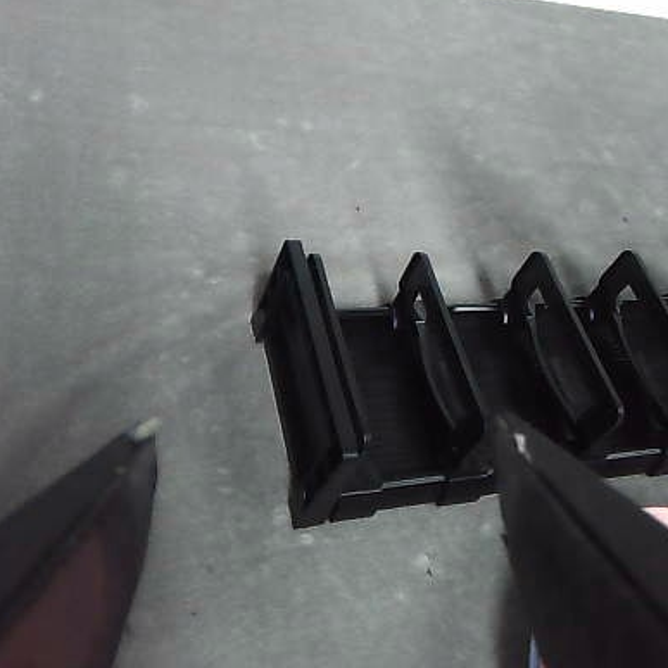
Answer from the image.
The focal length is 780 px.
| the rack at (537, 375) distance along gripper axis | 30.6 centimetres |
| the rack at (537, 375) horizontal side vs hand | right |
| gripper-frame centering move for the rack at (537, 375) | right 12.4 centimetres and down 15.9 centimetres |
